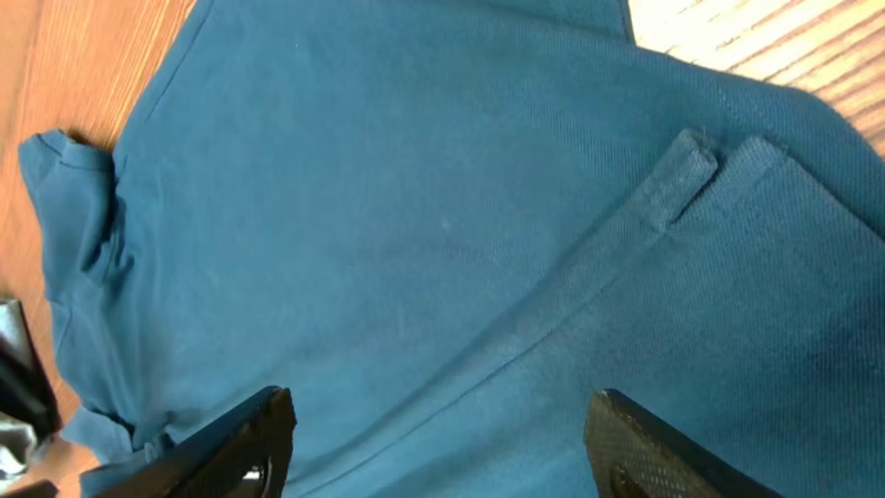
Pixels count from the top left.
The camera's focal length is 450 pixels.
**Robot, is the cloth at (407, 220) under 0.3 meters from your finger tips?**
Yes

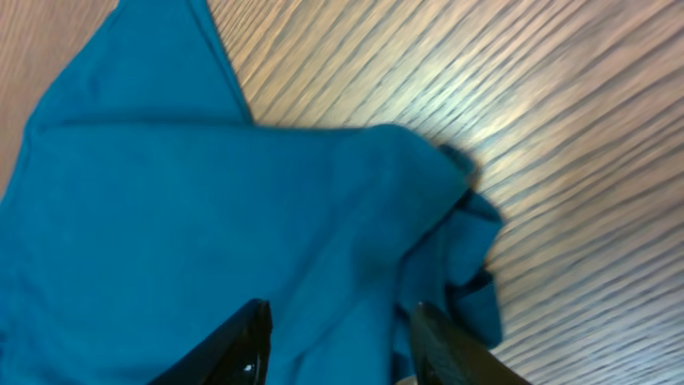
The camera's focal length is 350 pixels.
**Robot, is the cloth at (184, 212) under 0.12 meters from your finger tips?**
No

